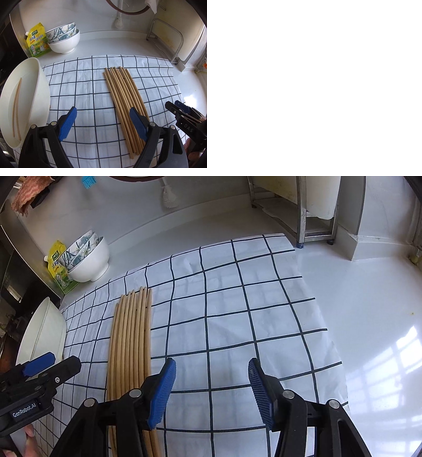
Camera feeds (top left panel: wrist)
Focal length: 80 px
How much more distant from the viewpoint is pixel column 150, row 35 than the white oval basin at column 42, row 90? 206 mm
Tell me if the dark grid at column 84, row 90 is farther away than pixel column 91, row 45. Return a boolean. false
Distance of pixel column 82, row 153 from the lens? 122 mm
